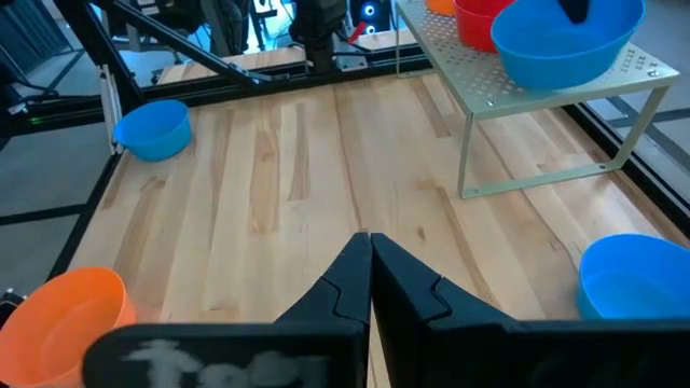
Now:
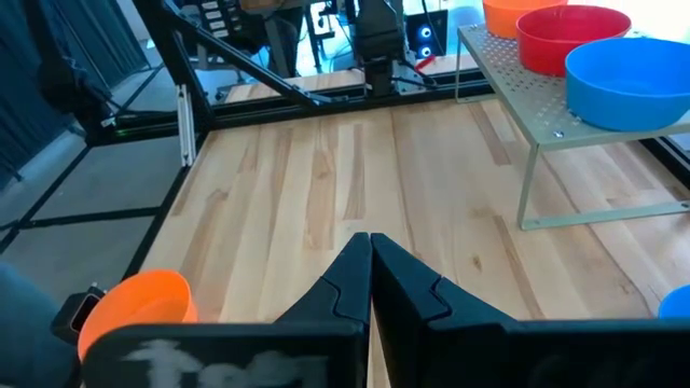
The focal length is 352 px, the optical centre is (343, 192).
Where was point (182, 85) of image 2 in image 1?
[104, 65]
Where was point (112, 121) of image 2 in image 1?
[23, 107]
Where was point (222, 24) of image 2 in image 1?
[152, 0]
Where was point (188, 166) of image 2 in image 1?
[117, 154]
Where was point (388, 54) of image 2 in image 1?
[329, 30]
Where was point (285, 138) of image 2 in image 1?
[224, 120]
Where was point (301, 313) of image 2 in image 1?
on the gripper
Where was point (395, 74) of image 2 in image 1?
[336, 51]
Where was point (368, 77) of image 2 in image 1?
[308, 53]
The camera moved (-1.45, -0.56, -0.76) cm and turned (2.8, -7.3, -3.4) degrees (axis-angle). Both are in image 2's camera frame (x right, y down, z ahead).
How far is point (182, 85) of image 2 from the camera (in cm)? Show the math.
In image 1: (104, 65)
Lens distortion: small
Without the rotation = (104, 65) rotated by (-2.8, 7.3, 3.4) degrees = (174, 81)
Disparity in x = 174 − 182 = -8 px, too small to triangulate
Estimated depth ≈ 65.4 cm
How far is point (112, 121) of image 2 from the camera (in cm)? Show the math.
In image 1: (23, 107)
Lens distortion: small
Without the rotation = (23, 107) rotated by (-2.8, 7.3, 3.4) degrees = (104, 117)
Disparity in x = 104 − 112 = -8 px, too small to triangulate
Estimated depth ≈ 75.3 cm
